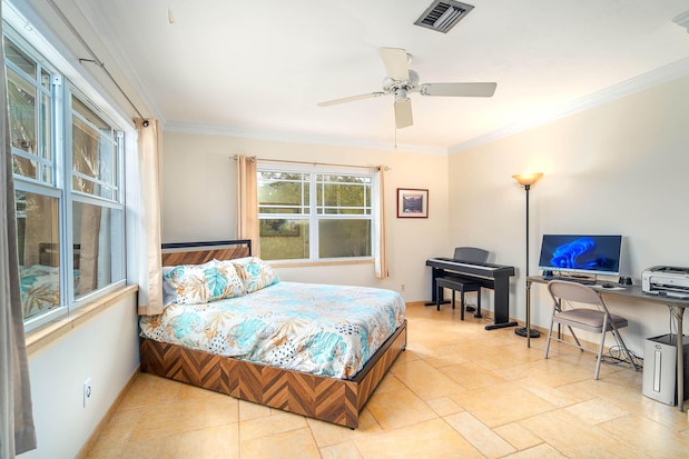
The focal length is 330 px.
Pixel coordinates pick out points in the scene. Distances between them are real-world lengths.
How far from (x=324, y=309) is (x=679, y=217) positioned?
9.70ft

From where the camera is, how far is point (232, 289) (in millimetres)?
2997

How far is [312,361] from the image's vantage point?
2.16 meters

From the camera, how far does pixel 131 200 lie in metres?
2.72

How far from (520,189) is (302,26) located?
3303mm

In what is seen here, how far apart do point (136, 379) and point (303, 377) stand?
155cm

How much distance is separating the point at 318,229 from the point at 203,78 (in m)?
2.45

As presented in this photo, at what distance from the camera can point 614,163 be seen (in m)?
3.12

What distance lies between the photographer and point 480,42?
2.31m

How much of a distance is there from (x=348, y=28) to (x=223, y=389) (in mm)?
2698

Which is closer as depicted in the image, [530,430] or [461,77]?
[530,430]

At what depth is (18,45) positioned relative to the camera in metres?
1.44

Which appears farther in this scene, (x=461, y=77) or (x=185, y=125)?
(x=185, y=125)

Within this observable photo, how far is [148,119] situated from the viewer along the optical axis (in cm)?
273

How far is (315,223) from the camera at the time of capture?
4.70m

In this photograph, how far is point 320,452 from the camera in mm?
1826

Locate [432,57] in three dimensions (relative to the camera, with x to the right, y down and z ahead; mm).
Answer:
(661, -1297, 2494)

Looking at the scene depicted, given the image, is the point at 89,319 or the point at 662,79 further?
the point at 662,79

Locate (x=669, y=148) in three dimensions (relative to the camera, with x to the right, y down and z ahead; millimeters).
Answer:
(2683, -669, 2738)

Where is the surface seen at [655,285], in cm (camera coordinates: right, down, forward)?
(234, 42, 249)

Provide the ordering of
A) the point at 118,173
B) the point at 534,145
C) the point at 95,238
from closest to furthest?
the point at 95,238, the point at 118,173, the point at 534,145

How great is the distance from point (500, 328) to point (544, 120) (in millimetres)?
2509

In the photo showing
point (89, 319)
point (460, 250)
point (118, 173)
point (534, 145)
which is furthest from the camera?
point (460, 250)
